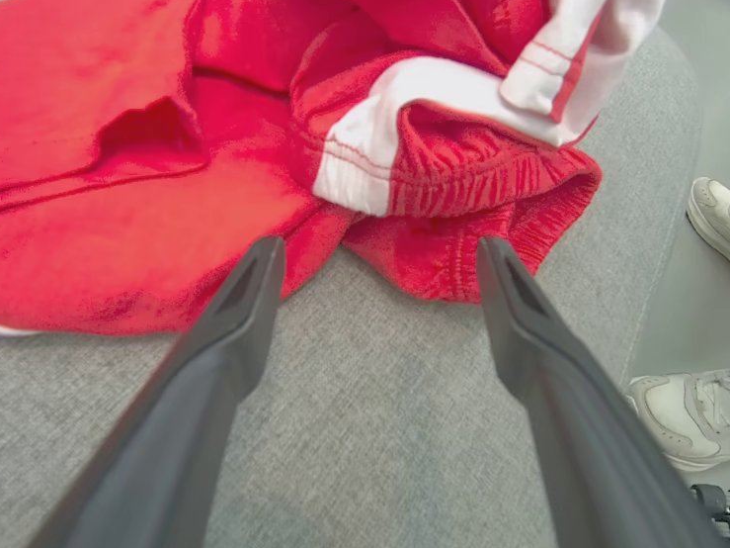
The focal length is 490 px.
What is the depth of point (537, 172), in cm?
15.0
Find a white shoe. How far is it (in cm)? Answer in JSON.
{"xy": [685, 403], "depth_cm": 55.2}
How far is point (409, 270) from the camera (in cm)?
15.5
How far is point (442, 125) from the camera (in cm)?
12.8
